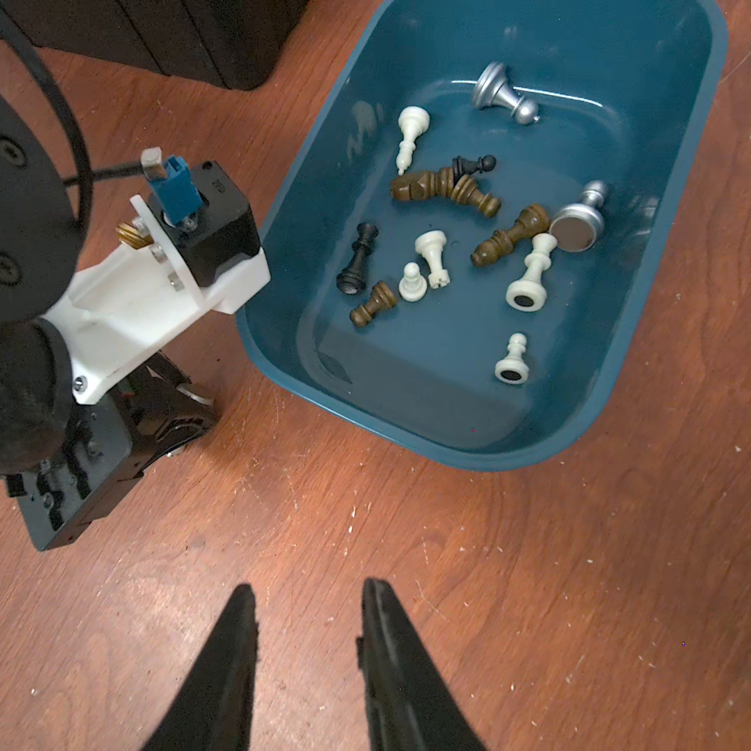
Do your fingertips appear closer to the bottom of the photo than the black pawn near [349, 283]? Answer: Yes
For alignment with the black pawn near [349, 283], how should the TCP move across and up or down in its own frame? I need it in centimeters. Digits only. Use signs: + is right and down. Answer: 1.6, -2.1
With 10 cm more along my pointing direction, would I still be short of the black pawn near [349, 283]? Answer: Yes
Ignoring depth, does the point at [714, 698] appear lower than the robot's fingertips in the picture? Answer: Yes
